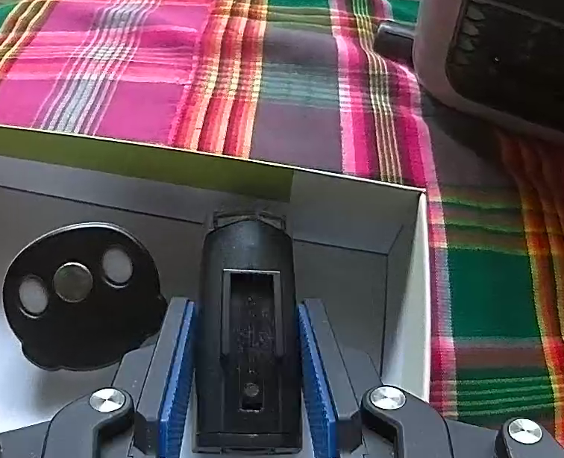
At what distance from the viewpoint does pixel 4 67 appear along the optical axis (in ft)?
0.638

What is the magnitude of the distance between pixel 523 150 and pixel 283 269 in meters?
0.139

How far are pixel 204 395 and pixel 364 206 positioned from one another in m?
0.068

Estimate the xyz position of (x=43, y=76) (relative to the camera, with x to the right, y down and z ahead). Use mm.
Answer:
(-114, -73, 192)

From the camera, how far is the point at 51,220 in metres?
0.147

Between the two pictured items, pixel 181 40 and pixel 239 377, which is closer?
pixel 239 377

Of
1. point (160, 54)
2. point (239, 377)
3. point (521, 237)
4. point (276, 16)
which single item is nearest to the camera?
point (239, 377)

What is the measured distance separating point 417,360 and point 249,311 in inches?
1.69

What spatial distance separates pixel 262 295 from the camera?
0.381 ft

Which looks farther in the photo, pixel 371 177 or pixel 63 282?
pixel 371 177

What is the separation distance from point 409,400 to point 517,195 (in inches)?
5.07

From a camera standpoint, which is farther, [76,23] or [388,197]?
[76,23]

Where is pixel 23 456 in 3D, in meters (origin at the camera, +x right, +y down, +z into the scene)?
(-0.044, 0.041, 0.064)

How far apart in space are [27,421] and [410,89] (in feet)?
0.665

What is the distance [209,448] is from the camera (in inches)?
4.08

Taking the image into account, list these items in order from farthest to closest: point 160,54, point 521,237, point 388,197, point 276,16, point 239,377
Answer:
point 276,16 → point 160,54 → point 521,237 → point 388,197 → point 239,377

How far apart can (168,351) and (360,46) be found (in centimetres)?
18.7

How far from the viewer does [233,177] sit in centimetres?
13.0

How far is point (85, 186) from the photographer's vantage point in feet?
0.468

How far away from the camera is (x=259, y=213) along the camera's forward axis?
0.134 metres

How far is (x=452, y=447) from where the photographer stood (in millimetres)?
73

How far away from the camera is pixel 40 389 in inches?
4.60

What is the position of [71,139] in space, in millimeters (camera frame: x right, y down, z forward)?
(-63, -27, 126)
